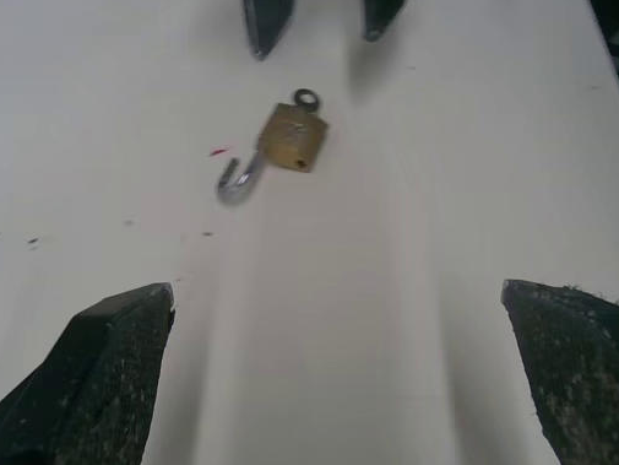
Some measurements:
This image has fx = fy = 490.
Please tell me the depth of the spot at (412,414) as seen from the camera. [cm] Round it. The camera is 14 centimeters from the spot at (412,414).
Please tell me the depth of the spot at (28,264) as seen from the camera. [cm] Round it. The camera is 18 centimeters from the spot at (28,264).
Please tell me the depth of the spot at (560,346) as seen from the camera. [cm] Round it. The camera is 8 centimeters from the spot at (560,346).
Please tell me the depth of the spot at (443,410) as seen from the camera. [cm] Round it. The camera is 14 centimeters from the spot at (443,410).
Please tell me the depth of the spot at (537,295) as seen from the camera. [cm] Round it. The camera is 9 centimeters from the spot at (537,295).
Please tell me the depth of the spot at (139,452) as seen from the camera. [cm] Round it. The camera is 8 centimeters from the spot at (139,452).
